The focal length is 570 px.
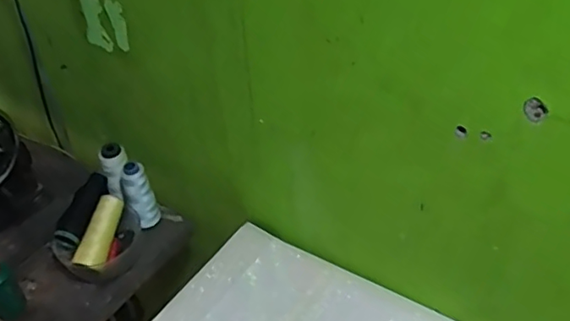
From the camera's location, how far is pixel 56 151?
3.468 ft

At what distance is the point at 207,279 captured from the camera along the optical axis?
81.1 cm

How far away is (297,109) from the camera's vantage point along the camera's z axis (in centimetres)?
68.0

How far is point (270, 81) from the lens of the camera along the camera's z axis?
0.68 meters

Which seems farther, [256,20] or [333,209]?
[333,209]

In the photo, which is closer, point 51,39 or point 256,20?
point 256,20

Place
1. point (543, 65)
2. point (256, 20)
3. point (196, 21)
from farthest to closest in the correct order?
point (196, 21) → point (256, 20) → point (543, 65)

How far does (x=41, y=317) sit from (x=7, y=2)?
458mm

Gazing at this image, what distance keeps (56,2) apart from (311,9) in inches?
17.63

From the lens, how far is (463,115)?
554 millimetres

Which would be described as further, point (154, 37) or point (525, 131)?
point (154, 37)

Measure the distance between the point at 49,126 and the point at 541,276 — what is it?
87.0cm

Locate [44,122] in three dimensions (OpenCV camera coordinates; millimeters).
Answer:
(-450, -72, 1073)

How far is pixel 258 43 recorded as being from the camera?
0.65 metres

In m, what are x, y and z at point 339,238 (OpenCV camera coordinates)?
(0.076, 0.109, 0.796)

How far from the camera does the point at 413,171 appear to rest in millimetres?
627

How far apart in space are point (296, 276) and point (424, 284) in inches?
6.97

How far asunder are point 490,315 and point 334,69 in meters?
0.35

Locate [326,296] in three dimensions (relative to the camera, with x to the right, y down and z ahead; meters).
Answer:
(0.057, 0.185, 0.781)

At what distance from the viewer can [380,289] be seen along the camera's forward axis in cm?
78.3

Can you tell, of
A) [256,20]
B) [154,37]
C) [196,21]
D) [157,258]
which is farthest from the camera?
[157,258]

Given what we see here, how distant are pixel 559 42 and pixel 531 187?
5.58 inches

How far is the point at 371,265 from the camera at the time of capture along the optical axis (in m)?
0.78
